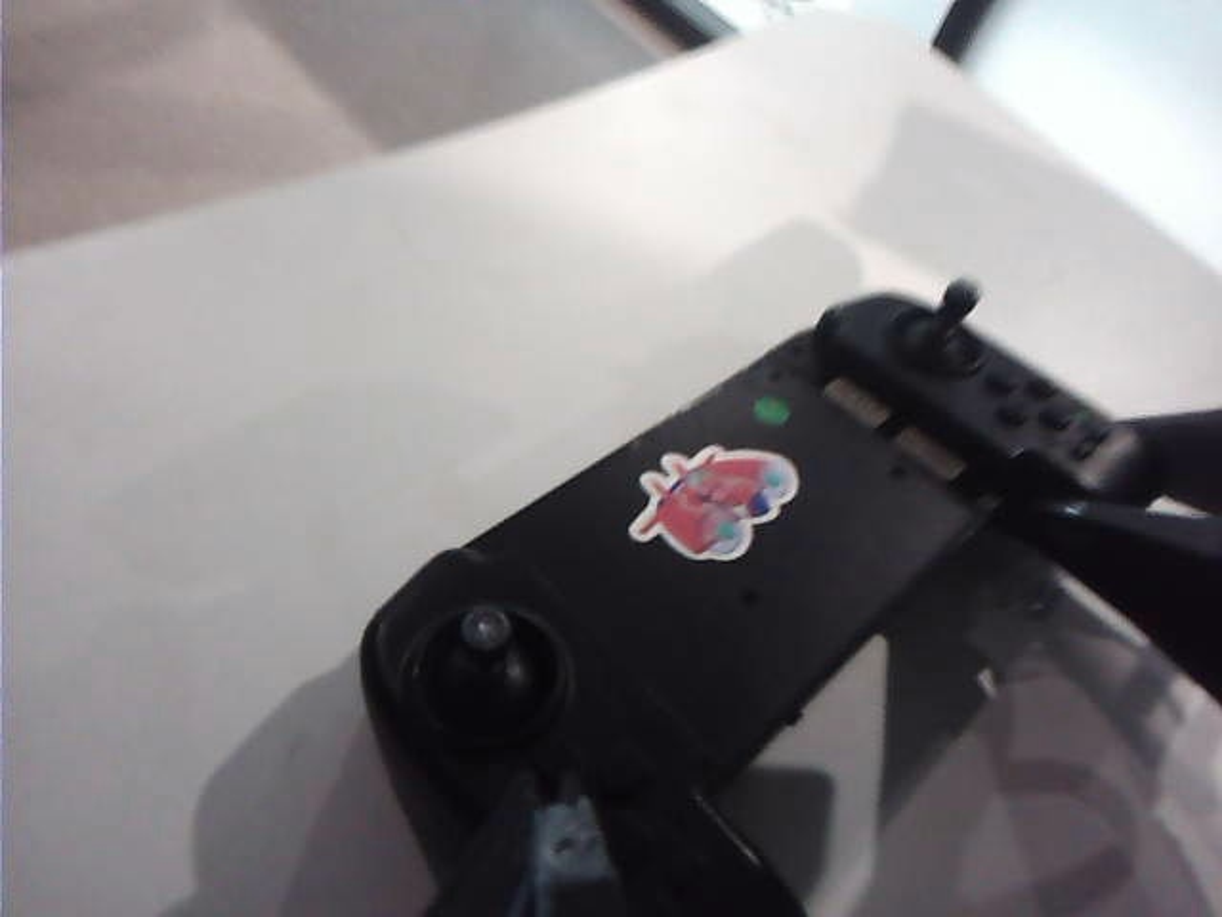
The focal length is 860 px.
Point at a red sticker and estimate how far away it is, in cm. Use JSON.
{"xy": [711, 497], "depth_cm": 23.0}
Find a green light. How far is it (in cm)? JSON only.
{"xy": [770, 409], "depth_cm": 25.3}
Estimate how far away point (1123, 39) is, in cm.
104.7
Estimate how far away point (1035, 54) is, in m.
1.135
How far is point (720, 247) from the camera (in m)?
0.331
